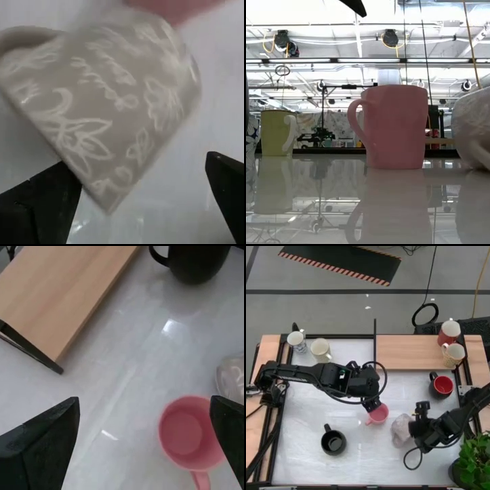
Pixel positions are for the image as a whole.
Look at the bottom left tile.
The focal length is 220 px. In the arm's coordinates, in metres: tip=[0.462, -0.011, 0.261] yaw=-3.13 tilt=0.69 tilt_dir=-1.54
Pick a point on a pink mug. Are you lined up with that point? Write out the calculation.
Pink mug: at (186, 434)
Spot straight below the gripper: (135, 435)
Gap right in the picture ≈ 0.079 m
Gap up in the picture ≈ 0.001 m
Picture right, in the arm's axes = (cos(yaw), sin(yaw)) = (cos(-3.13), sin(-3.13)) = (-1.000, -0.012)
Picture up, in the arm's axes = (-sin(yaw), cos(yaw)) = (0.012, -1.000)
Move = gap right × picture right + gap up × picture up = 0.079 × (-1.000, -0.012) + 0.001 × (0.012, -1.000) = (-0.079, -0.002) m
Goal = tip + move = (0.462, -0.011) + (-0.079, -0.002) = (0.383, -0.013) m
Distance to move = √((-0.079)² + (-0.002)²) = 0.079 m
Lined up (within 0.02 m)? 0.079 ≥ 0.02, so no
